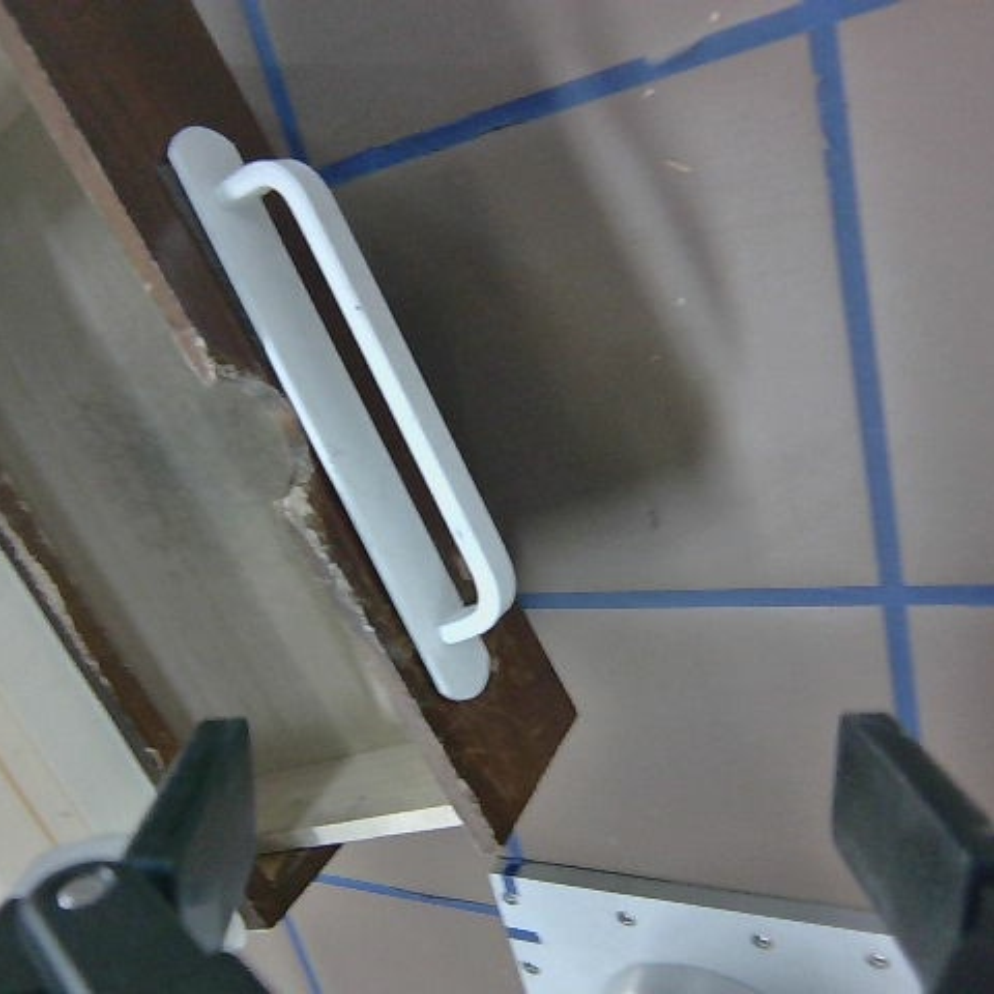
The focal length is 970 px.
Figure out whether the handle near (286, 177) lies left or right of the hand.
left

3 inches forward along the gripper axis — would that still leave it short of the handle near (286, 177)?
yes

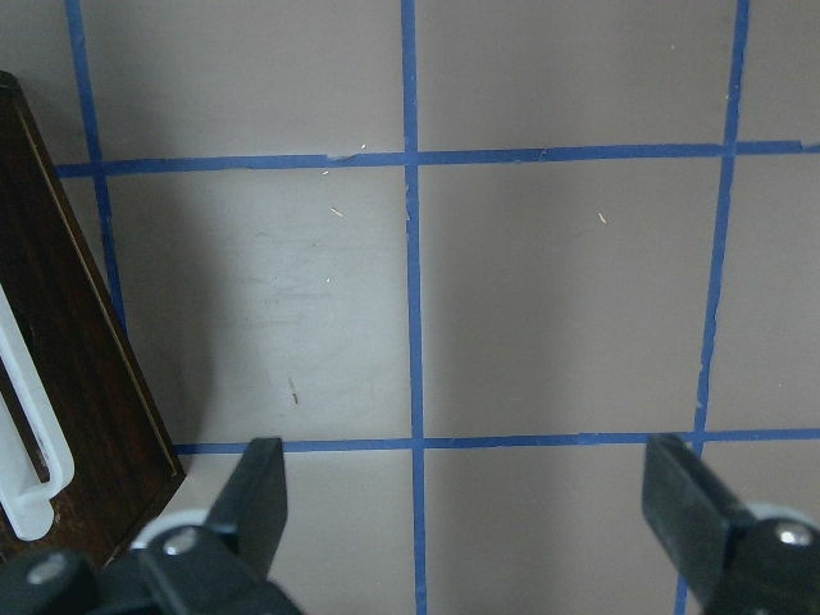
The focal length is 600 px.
Figure out whether the handle lies left or right of the hand.
left

8.2 inches forward along the gripper axis — would that still leave it short of the handle?
no

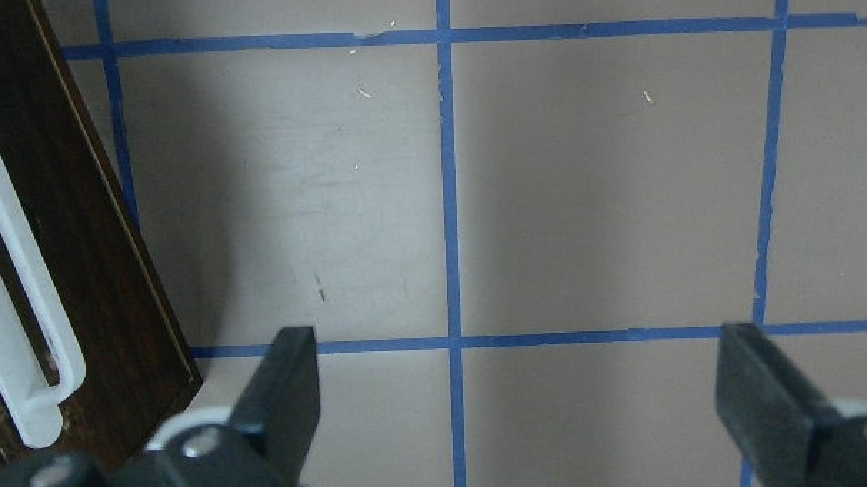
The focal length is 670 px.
Figure out whether the handle lies left or right of the hand.
left

14 inches forward along the gripper axis — would that still leave it short of the handle?
no

